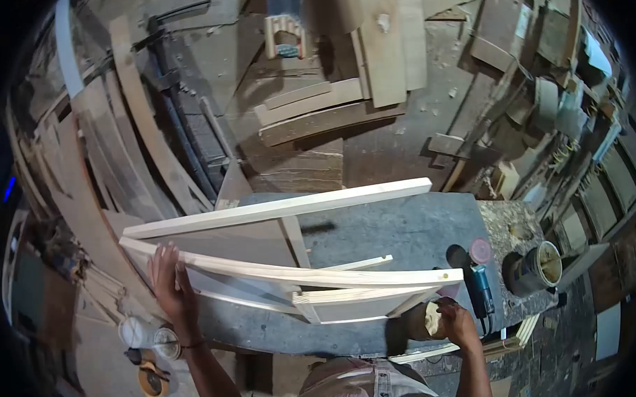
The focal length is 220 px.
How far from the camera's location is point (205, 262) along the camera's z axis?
0.31 meters

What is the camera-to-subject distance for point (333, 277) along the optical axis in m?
0.30

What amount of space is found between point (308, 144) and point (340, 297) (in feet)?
2.48

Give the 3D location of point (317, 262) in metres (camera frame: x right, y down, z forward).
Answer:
(-0.003, 0.218, 0.719)

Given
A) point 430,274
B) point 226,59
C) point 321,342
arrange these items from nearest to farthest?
point 430,274 → point 321,342 → point 226,59

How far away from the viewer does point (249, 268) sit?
0.30 m

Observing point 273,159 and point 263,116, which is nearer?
point 263,116

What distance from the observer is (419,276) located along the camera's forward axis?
0.29 metres

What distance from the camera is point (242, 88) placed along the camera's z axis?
71.5 centimetres

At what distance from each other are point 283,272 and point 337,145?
0.74 m

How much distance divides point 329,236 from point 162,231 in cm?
54.8

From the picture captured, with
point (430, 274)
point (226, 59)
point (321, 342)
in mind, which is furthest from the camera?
point (226, 59)

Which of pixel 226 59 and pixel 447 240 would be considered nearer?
pixel 226 59

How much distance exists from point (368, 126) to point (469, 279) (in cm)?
70.4

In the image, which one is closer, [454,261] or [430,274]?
[430,274]

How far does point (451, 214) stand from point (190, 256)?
2.909 ft

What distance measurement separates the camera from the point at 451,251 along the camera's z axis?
0.68 metres

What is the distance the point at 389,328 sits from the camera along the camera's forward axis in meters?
0.59

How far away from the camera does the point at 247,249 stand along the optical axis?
0.66 meters

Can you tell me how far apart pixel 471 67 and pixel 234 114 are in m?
0.97

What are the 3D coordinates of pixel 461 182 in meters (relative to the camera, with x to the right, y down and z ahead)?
(0.970, -0.115, 1.250)

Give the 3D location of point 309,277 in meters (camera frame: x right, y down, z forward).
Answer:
(-0.012, 0.113, 0.299)

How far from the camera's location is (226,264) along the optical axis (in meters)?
0.31
